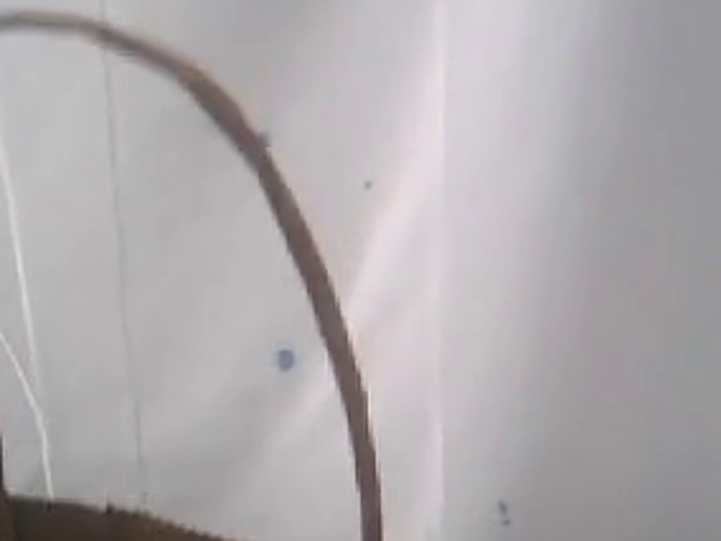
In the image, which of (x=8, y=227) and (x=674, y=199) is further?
(x=8, y=227)

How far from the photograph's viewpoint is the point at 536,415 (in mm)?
532

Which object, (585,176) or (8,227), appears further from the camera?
(8,227)

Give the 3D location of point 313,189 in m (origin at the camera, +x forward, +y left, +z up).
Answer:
(0.532, 0.020, 0.034)

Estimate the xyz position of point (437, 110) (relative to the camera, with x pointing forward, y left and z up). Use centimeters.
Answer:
(50.2, -3.0, 6.3)

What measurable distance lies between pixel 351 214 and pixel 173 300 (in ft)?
0.33

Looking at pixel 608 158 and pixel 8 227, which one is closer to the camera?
pixel 608 158

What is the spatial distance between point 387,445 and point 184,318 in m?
0.11

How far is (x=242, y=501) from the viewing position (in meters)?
0.60

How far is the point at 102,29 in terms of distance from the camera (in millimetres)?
535

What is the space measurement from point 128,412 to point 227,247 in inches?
4.27

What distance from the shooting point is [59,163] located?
56.5 cm

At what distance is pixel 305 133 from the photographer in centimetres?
52.3

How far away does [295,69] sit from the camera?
0.52m

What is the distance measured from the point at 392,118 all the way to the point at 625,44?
0.09 metres

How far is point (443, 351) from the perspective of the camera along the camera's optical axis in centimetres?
53.8

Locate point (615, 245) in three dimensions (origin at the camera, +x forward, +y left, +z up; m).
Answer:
(0.497, -0.098, 0.009)

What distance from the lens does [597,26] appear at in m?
0.47

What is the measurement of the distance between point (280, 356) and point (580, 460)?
13.9cm

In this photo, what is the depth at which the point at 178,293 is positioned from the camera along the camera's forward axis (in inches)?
22.50

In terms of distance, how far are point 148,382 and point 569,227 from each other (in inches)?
8.58
